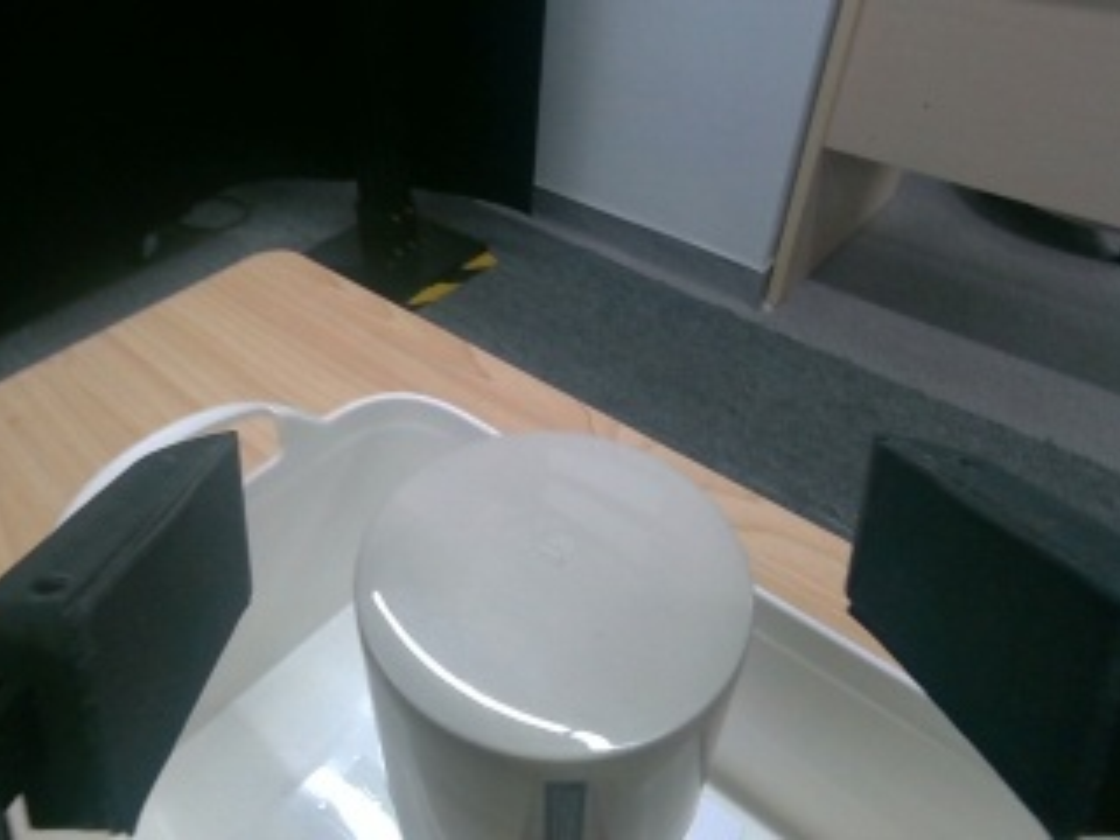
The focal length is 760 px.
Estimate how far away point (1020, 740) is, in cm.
7.2
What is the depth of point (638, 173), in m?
1.526
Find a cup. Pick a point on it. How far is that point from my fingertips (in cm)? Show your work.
Where the fingertips would meet: at (541, 463), depth ≈ 11.2 cm
Cup: at (551, 579), depth ≈ 10.6 cm
Forward = object depth − fingertip depth = 10.6 − 11.2 = -0.6 cm
Right of the fingertips ≈ 0.1 cm
Down from the fingertips ≈ 1.6 cm
Straight-line distance = √(forward² + right² + down²) = √((-0.6)² + 0.1² + 1.6²) = 1.7 cm
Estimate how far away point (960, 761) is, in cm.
18.7
